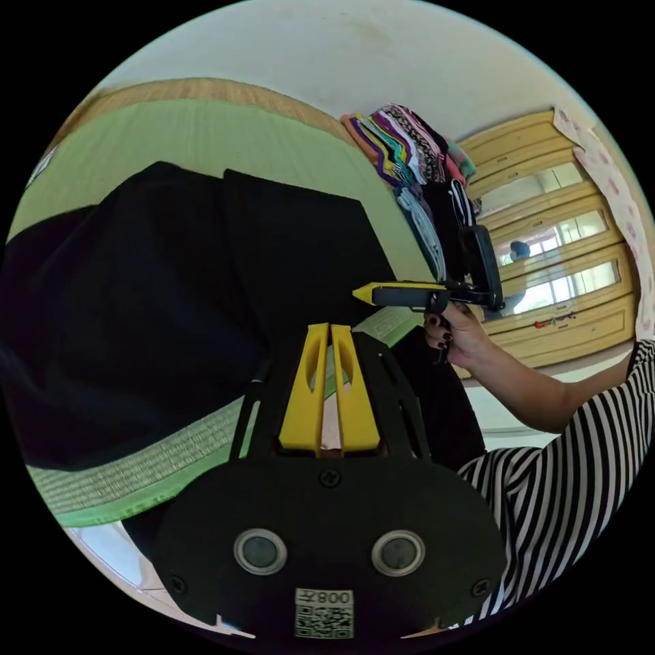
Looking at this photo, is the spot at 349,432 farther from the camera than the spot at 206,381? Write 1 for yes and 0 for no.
0
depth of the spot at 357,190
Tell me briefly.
Roughly 49.5 cm.
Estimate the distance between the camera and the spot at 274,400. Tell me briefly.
7.6 cm from the camera.
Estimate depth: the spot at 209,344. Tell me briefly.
About 17.3 cm from the camera.
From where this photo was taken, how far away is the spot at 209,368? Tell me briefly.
That's 16.8 cm.
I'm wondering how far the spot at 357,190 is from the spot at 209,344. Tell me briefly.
That's roughly 59.5 cm.
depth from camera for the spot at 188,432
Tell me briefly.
Close to 14.2 cm.
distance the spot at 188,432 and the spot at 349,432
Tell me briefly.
That's roughly 17.6 cm.
